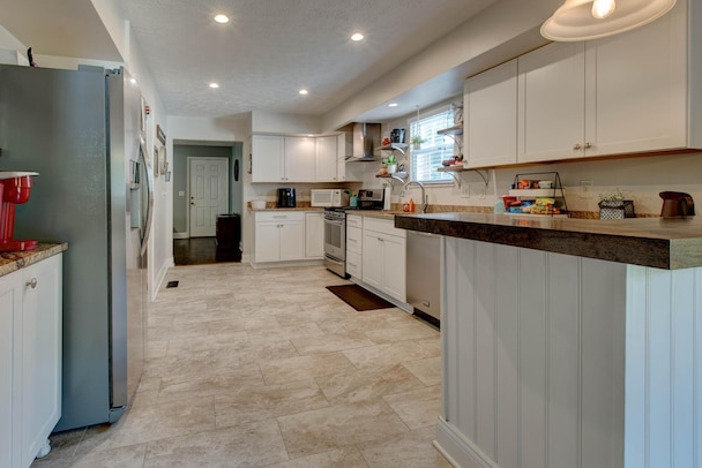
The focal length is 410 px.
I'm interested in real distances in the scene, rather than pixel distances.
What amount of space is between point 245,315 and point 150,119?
2242 mm

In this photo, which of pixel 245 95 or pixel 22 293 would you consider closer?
pixel 22 293

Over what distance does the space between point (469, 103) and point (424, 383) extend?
7.48 ft

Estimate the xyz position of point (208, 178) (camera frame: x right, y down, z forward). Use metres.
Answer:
(-3.61, -1.42, 10.39)

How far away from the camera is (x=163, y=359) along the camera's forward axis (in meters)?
2.83

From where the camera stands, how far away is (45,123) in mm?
1841

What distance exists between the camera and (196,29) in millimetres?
3288

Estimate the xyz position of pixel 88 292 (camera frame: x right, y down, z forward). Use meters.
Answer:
(-1.25, 0.28, 1.95)

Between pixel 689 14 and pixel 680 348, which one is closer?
pixel 680 348

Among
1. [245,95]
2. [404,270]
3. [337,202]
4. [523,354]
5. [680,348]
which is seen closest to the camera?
[680,348]

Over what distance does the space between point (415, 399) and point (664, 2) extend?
2.08m

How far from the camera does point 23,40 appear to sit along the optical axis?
249cm

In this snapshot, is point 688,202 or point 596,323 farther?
point 688,202

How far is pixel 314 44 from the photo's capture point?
3616 mm

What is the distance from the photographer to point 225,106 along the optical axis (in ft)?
19.6

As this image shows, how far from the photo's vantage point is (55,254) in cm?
181

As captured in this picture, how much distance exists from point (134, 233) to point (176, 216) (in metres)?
8.72

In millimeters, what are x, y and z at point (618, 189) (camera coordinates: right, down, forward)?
(1662, -277, 2592)

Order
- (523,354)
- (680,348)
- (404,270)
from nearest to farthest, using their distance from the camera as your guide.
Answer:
(680,348)
(523,354)
(404,270)

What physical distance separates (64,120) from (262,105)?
170 inches

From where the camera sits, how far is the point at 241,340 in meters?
3.20

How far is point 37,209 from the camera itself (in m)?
1.86

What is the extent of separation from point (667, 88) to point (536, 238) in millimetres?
1635
